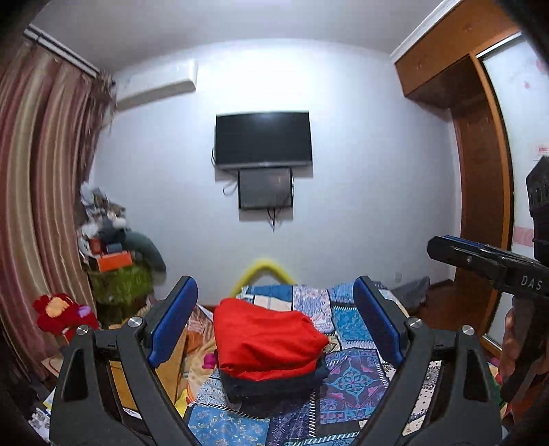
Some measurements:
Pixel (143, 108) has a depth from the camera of 1.50 m.
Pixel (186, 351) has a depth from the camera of 0.75 m.
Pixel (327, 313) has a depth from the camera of 0.80 m.
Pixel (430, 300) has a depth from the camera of 1.60 m.
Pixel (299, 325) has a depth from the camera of 0.44 m.
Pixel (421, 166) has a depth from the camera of 1.66 m.
